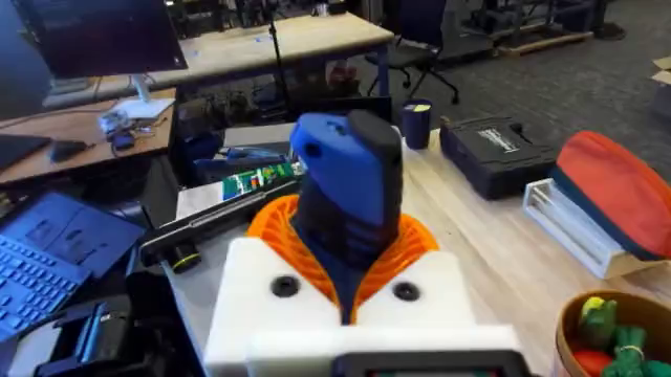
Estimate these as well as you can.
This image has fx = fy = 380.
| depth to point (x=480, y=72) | 3.73 meters. |
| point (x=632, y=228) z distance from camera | 0.52 meters. |
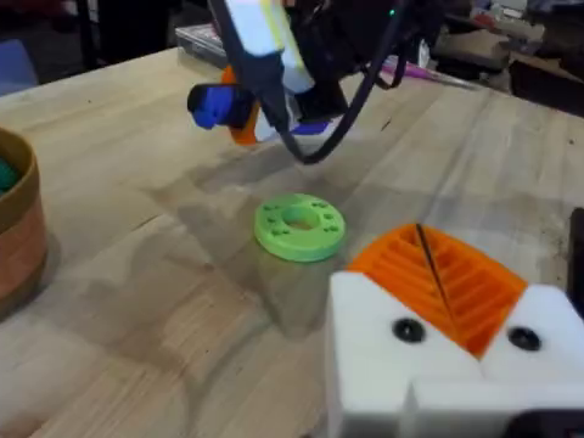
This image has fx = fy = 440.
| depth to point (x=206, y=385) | 0.30 meters. |
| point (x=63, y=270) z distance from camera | 0.37 meters. |
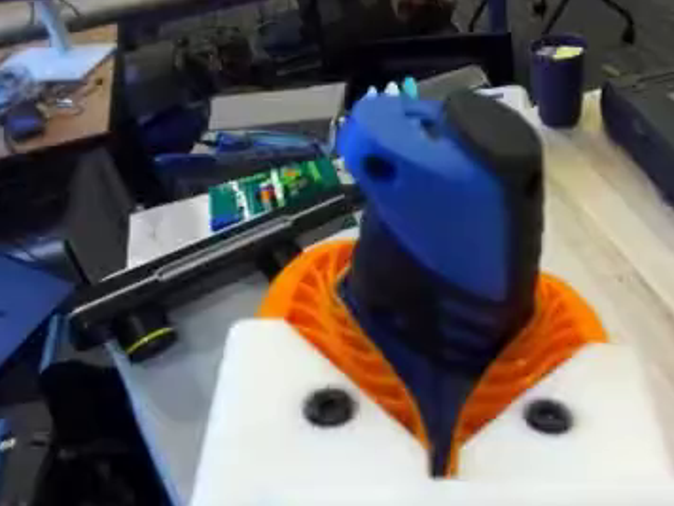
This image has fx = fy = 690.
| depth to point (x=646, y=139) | 0.74 meters. |
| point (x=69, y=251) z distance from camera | 1.49 meters. |
